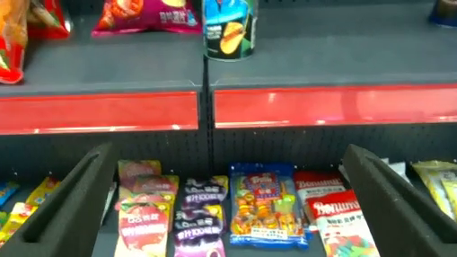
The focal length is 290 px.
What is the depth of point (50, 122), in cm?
33.9
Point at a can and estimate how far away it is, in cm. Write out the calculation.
Location: (229, 14)
Endpoints: (204, 30), (254, 30)
Apparent size = 254 - 204 = 50 px
True size ≈ 6.2 cm
Distance from the camera = focal length * true size / apparent size = 290 * 6.2 / 50 = 36.0 cm
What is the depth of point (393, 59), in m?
0.357
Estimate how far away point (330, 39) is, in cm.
41.8
